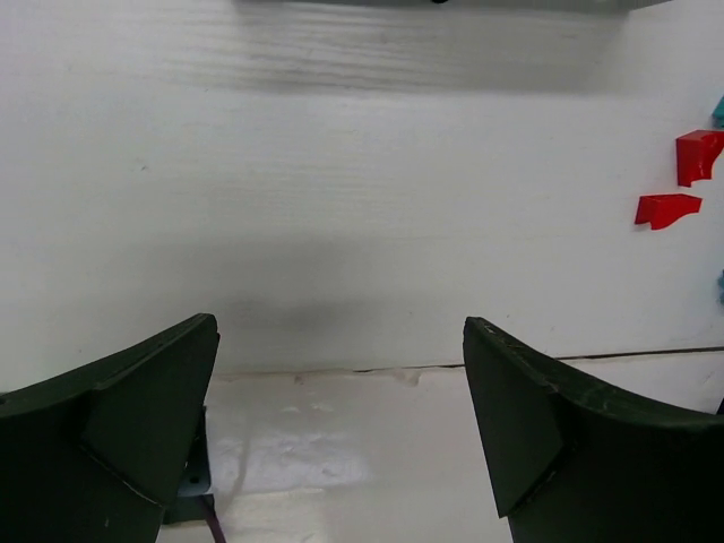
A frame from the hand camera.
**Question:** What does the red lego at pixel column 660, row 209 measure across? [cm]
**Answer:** Around 1.9 cm.

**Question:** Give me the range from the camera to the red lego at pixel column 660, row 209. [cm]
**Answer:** Around 27.7 cm.

